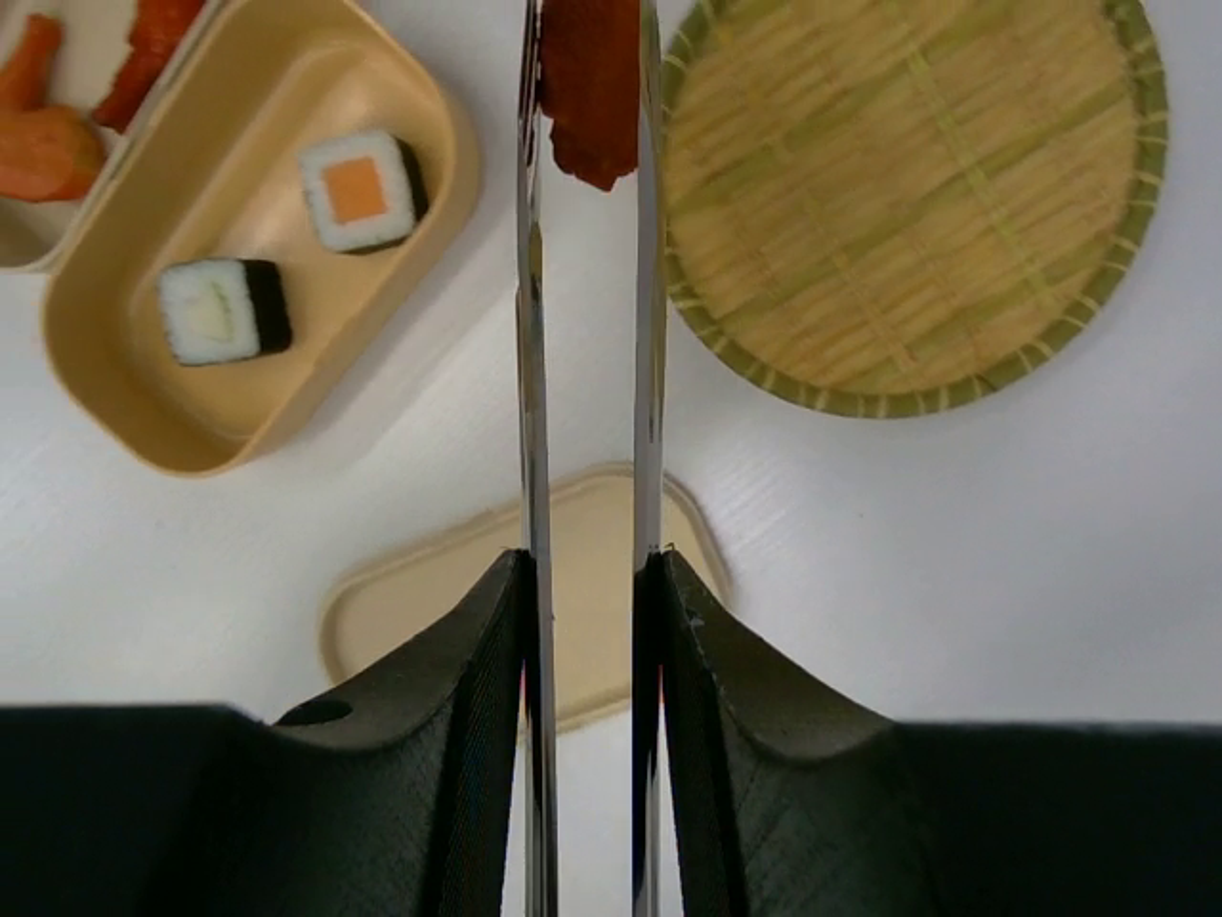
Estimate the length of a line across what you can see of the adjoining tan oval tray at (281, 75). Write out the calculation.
True size ≈ 19.1 cm
Edges: (98, 419), (401, 48)
Apparent size = √((401 − 98)² + (419 − 48)²) = 479 px
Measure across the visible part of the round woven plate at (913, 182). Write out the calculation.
True size ≈ 16.7 cm
Edges: (667, 208), (1154, 208)
Apparent size = 1154 − 667 = 487 px
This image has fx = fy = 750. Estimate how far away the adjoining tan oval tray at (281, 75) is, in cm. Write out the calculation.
Depth = focal length × true size / apparent size = 750 × 19.1 / 479 = 29.9 cm
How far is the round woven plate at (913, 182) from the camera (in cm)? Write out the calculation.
Depth = focal length × true size / apparent size = 750 × 16.7 / 487 = 25.7 cm
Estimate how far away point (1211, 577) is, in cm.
29.5
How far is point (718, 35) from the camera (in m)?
0.262
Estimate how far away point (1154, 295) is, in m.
0.277
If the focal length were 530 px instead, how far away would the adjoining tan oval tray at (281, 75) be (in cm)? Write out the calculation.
Depth = focal length × true size / apparent size = 530 × 19.1 / 479 = 21.1 cm
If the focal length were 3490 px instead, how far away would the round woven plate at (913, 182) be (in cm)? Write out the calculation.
Depth = focal length × true size / apparent size = 3490 × 16.7 / 487 = 119.7 cm
